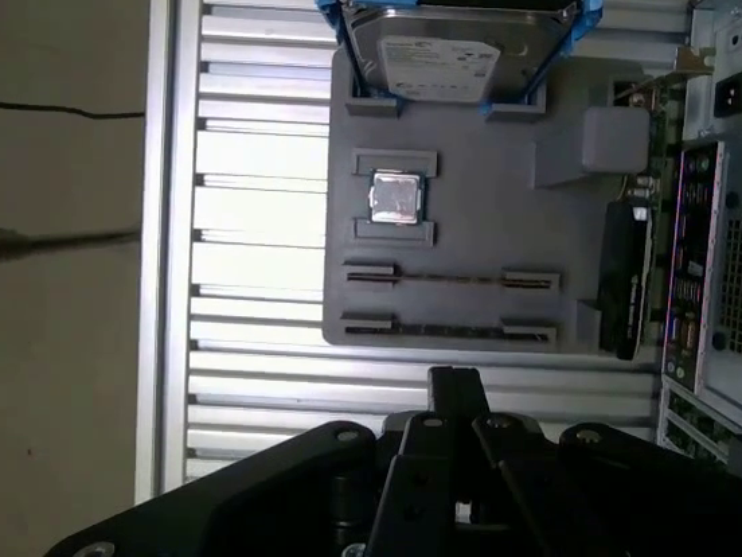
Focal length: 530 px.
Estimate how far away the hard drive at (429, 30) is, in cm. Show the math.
Real size ~ 11.1 cm
Endpoints: (329, 23), (574, 41)
Apparent size = sqrt((574 - 329)**2 + (41 - 23)**2) = 246 px
Distance = focal length * real size / apparent size = 530 * 11.1 / 246 = 23.9 cm
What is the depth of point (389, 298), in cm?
36.9
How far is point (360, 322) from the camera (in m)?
0.350
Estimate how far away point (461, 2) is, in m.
0.218
